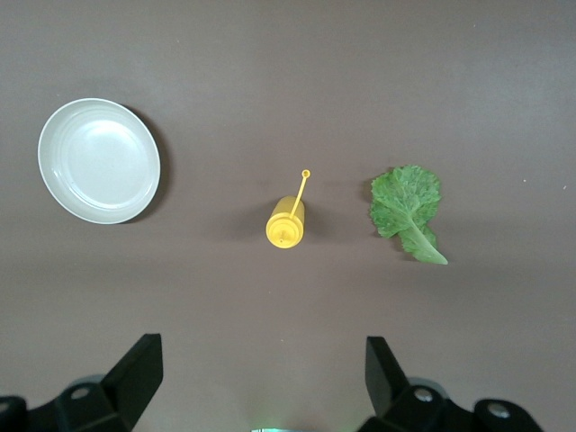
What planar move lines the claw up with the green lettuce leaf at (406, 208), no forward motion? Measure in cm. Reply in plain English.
19.6cm to the right and 3.0cm up should do it.
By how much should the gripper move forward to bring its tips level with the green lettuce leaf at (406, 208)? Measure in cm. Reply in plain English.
38.5cm more.
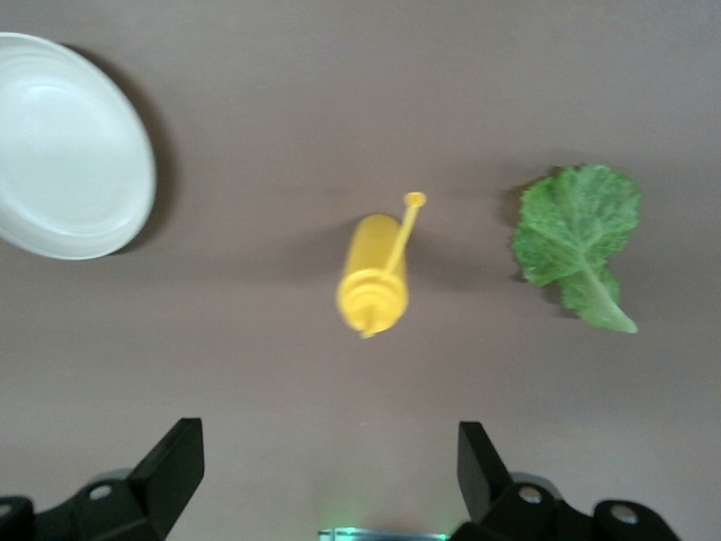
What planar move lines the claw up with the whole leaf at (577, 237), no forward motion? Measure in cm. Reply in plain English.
20.8cm to the right and 6.5cm up should do it.
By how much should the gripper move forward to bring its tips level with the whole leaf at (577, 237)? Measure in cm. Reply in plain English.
23.9cm more.
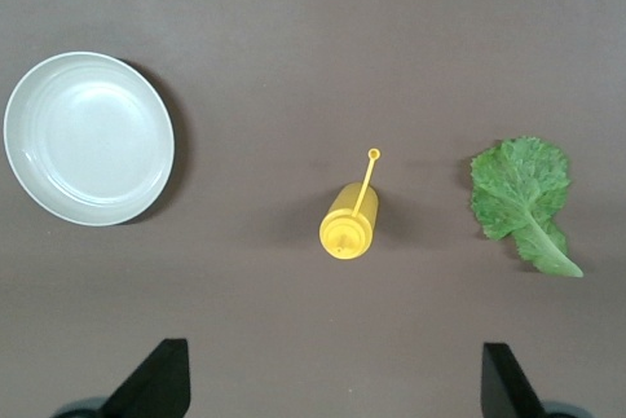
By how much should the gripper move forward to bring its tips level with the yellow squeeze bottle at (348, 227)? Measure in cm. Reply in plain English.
27.3cm more.
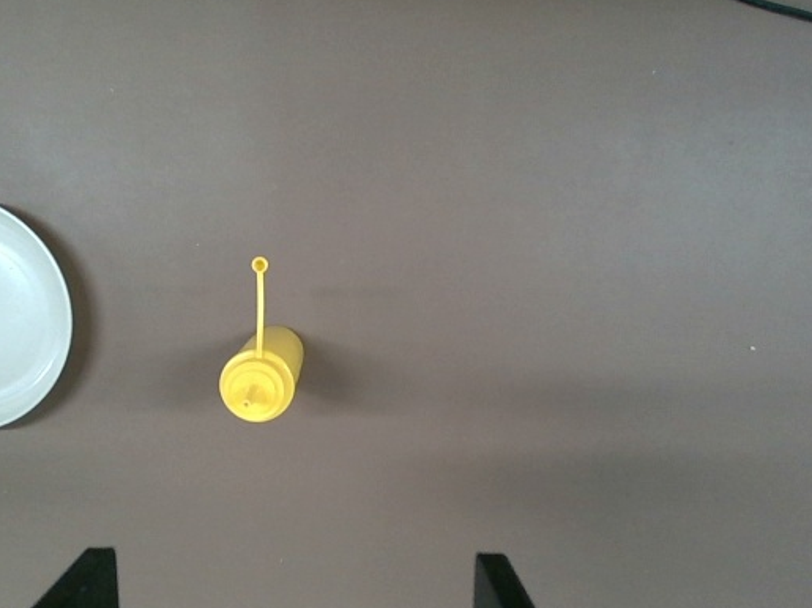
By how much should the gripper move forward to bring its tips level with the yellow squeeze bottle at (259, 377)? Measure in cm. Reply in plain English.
21.8cm more.
